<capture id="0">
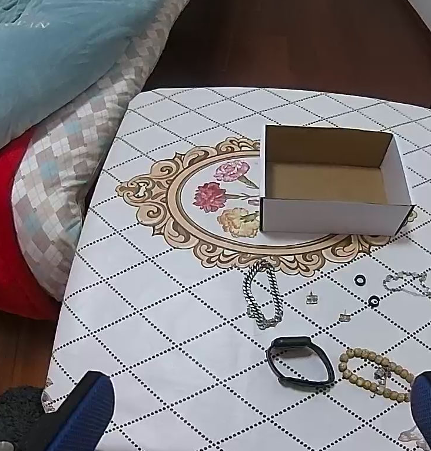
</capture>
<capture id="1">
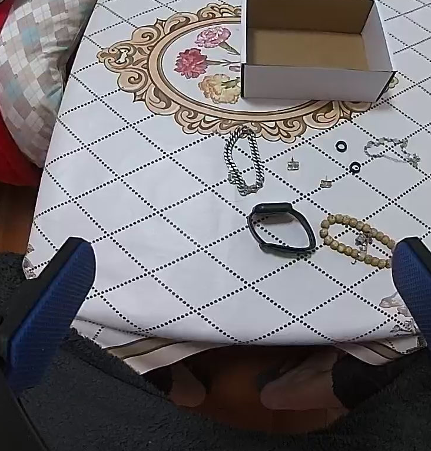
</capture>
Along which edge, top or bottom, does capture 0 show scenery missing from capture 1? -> Top
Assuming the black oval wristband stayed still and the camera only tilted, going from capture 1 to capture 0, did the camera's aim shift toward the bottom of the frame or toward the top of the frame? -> Toward the top of the frame
